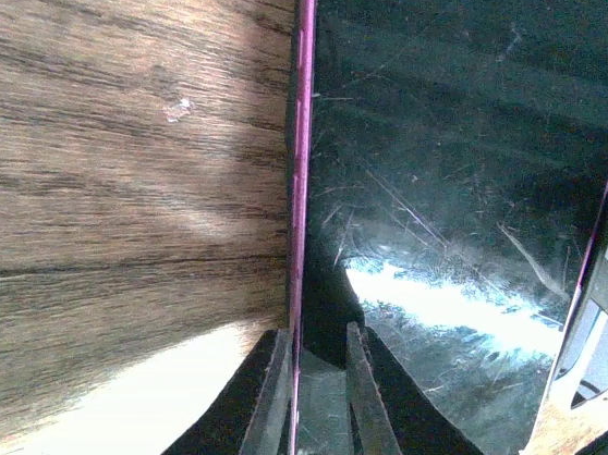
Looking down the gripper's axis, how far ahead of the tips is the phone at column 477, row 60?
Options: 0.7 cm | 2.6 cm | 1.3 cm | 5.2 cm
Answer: 2.6 cm
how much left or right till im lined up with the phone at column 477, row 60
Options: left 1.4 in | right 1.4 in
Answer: right 1.4 in
